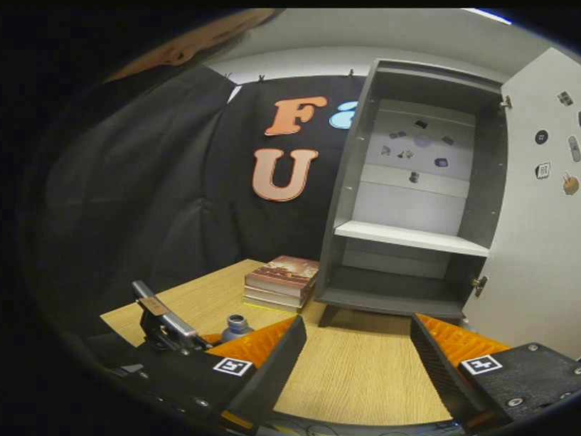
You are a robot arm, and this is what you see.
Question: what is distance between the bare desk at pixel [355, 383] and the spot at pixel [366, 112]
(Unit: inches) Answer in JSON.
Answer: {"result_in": 27.5}

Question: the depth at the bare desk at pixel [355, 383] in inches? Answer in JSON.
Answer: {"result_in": 12.8}

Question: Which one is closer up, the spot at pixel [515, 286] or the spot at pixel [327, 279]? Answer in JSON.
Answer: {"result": "spot at pixel [515, 286]"}

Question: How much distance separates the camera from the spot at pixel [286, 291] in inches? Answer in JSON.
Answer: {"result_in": 25.4}

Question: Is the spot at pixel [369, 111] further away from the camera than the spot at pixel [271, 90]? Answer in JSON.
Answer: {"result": false}

